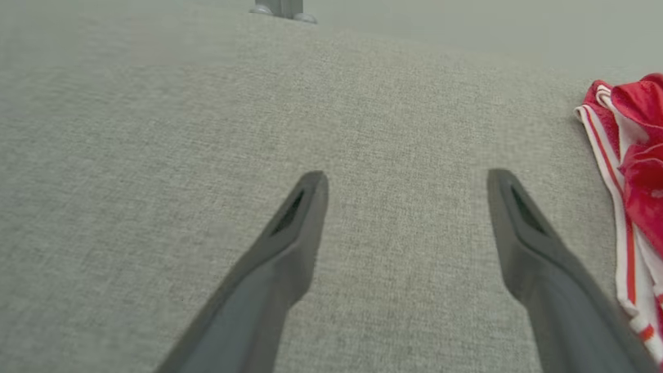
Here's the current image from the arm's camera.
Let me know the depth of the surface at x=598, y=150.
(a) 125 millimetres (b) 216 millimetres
b
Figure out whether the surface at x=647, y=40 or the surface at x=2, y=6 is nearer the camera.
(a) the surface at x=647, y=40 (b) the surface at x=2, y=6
b
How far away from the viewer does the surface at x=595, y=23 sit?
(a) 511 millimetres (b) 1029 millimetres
a
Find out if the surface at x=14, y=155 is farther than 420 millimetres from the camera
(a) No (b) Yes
a
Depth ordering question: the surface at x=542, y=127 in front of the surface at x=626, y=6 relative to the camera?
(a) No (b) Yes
b
